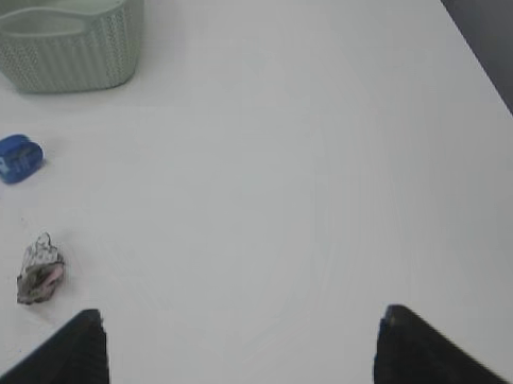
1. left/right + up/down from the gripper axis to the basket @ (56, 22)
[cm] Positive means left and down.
14.9, -3.6
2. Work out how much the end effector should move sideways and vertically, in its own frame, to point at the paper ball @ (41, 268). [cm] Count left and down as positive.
13.3, 11.2
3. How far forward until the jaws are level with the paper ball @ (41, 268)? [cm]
21.9
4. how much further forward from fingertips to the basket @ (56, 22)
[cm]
38.1
